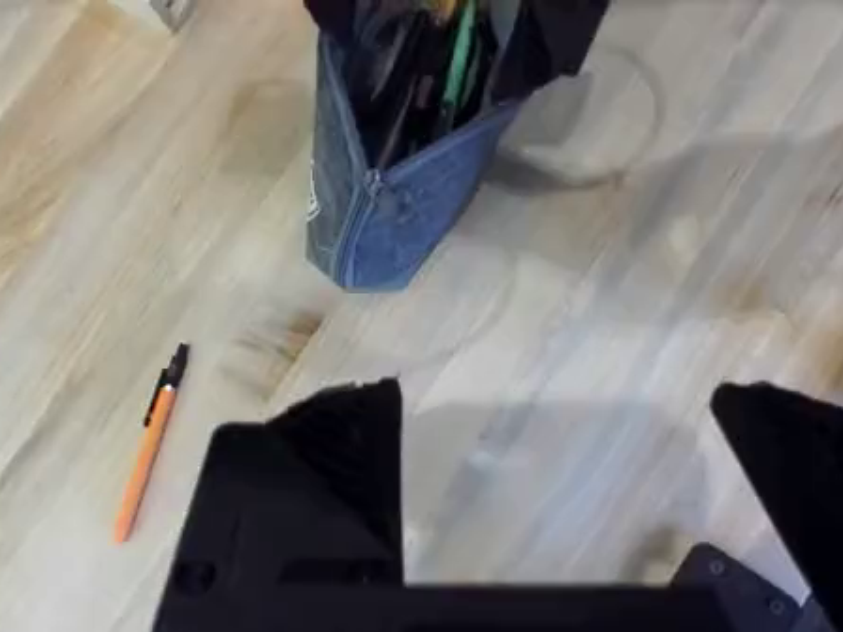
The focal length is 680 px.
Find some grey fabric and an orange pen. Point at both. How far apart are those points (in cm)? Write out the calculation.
Grey fabric: pixel (384, 215), depth ~ 41.5 cm
Orange pen: pixel (172, 375), depth ~ 49.0 cm
Difference in the image plane ~ 18.4 cm
Depth difference = 49.0 - 41.5 = 7.5 cm
Straight-line distance = sqrt(difference in the image plane**2 + depth difference**2) = sqrt(18.4**2 + 7.5**2) = 19.9 cm
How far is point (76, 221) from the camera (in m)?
0.526
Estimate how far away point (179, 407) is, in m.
0.492
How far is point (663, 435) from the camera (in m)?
0.449
